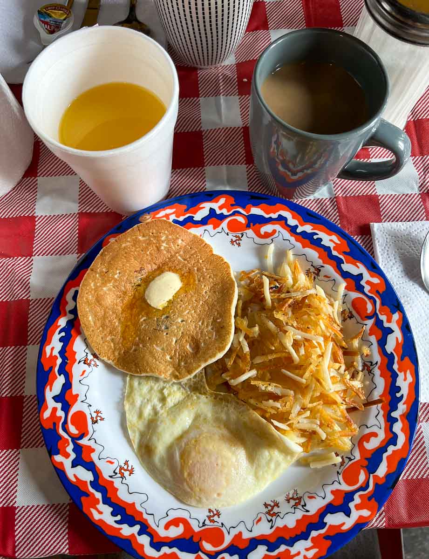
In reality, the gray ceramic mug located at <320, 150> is 9 cm wide.
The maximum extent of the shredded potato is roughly 14 cm.
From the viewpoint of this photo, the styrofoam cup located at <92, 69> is 41 cm away.
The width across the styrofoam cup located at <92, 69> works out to 9 cm.
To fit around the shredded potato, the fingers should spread 10 cm.
